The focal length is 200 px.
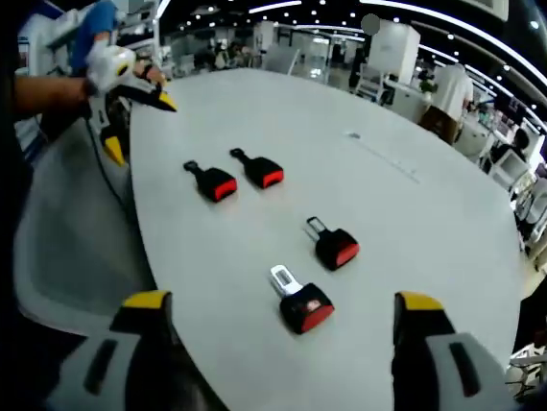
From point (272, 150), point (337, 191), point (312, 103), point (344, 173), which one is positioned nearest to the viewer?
point (337, 191)

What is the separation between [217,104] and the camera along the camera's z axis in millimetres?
784

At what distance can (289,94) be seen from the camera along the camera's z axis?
930 mm

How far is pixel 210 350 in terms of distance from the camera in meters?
0.180

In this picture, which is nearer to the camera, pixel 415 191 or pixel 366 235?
pixel 366 235

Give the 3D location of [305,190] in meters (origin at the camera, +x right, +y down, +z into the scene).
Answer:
(0.062, -0.029, 0.385)

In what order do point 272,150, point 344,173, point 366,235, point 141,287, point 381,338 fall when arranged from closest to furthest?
point 381,338 < point 141,287 < point 366,235 < point 344,173 < point 272,150

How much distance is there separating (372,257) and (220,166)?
1.151ft

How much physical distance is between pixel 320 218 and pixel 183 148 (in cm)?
39.6

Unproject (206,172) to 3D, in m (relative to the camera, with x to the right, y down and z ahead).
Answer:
(-0.126, -0.063, 0.367)

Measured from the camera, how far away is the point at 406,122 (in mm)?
847

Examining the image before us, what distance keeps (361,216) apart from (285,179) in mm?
166

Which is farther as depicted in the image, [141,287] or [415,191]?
[415,191]

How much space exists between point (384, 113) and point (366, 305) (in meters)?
1.020

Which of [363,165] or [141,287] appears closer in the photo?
[141,287]

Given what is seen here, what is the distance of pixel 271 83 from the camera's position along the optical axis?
1147mm

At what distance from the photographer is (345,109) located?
822 millimetres

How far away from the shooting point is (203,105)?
0.783 metres

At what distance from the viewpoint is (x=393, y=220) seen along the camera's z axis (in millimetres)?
339

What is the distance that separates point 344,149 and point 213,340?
529 millimetres

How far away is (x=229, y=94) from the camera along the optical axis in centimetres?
91.2

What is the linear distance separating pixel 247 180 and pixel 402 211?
1.070ft

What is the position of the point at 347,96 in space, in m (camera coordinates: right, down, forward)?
(0.449, -0.656, 1.039)
